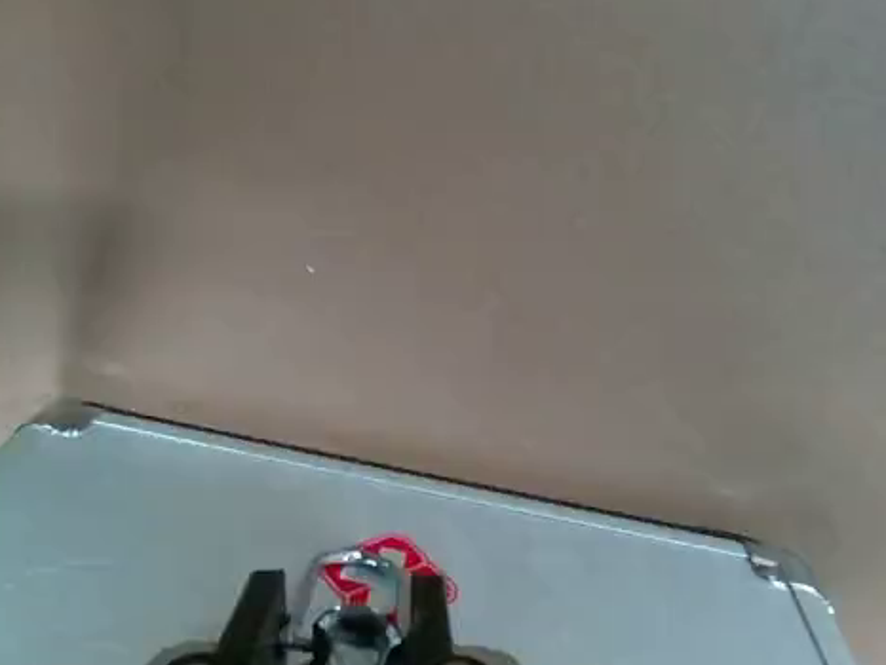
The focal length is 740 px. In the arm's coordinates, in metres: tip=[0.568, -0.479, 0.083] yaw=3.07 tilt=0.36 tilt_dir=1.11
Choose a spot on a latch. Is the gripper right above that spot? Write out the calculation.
Latch: at (350, 643)
Going straight down, the gripper lands at: (350, 612)
Offset right in the picture ≈ 0.005 m
Offset up in the picture ≈ 0.011 m (measured in the arm's xy plane; from this camera angle, the point appears below the landing spot)
Picture right, in the arm's axes = (cos(yaw), sin(yaw)) = (cos(3.07), sin(3.07)) = (-0.997, 0.072)
Picture up, in the arm's axes = (-sin(yaw), cos(yaw)) = (-0.072, -0.997)
Move = offset right × picture right + offset up × picture up = 0.005 × (-0.997, 0.072) + 0.011 × (-0.072, -0.997) = (-0.006, -0.011) m
New position = tip + move = (0.568, -0.479) + (-0.006, -0.011) = (0.562, -0.490) m
Distance to move = √((-0.006)² + (-0.011)²) = 0.013 m
Lined up (within 0.02 m)? 0.013 < 0.02, so yes
